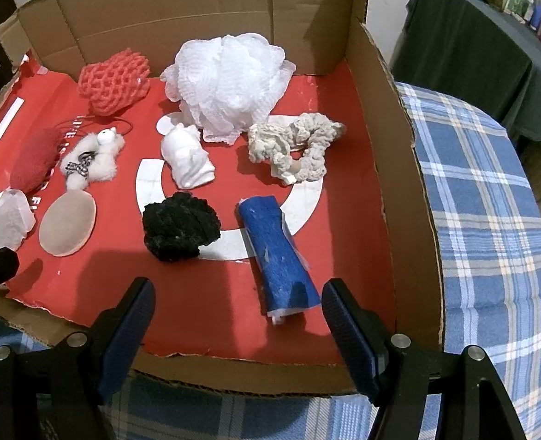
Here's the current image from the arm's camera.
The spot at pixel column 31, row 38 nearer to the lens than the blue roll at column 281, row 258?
no

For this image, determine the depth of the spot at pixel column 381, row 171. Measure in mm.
roughly 157 millimetres

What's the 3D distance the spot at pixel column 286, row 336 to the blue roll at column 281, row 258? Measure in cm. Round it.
roughly 4 centimetres

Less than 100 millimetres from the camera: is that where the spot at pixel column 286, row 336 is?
no

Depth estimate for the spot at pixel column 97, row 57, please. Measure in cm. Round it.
roughly 23 centimetres

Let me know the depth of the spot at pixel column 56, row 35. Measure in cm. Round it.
roughly 19 centimetres

